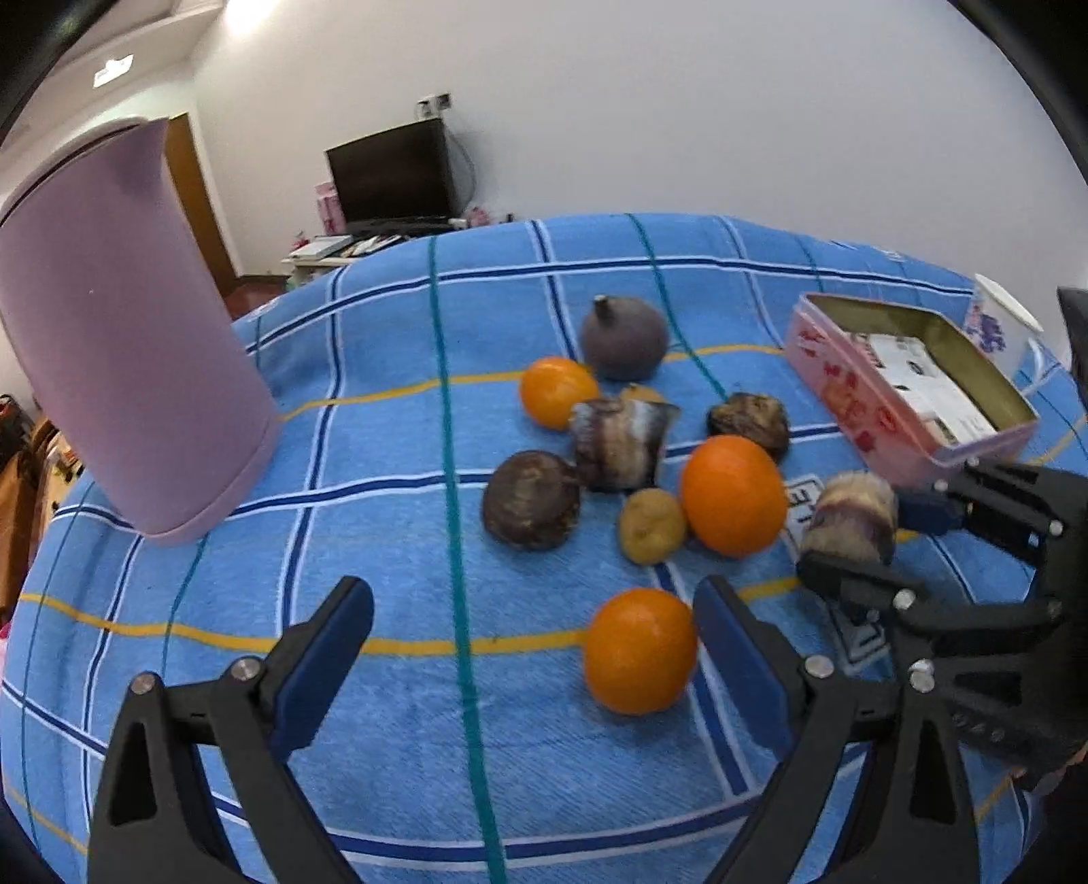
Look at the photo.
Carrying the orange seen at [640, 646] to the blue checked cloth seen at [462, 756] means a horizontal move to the left in the frame.
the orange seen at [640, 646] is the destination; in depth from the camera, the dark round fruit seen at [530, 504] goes closer
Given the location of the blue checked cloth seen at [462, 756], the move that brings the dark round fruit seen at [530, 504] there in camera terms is 2.2 cm to the left, 8.0 cm down and 4.5 cm back.
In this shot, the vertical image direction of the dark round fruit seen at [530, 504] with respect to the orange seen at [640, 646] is up.
